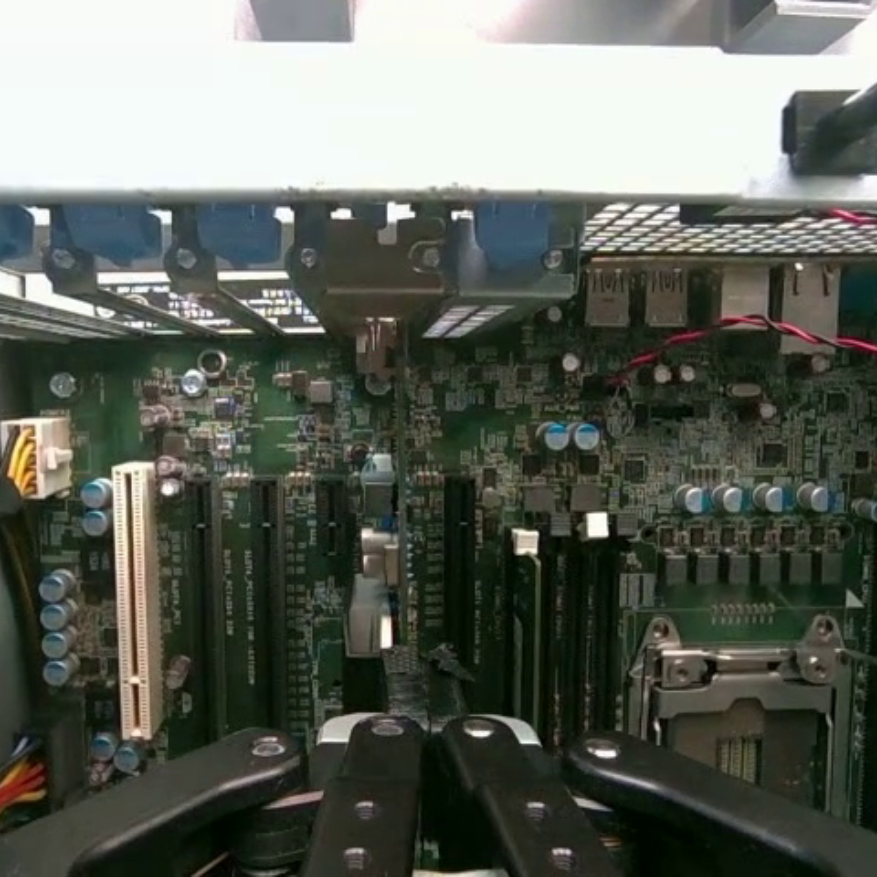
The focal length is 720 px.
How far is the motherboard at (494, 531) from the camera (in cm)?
23.7
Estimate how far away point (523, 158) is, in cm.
7.9
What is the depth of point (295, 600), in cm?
23.5
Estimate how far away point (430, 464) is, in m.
0.233
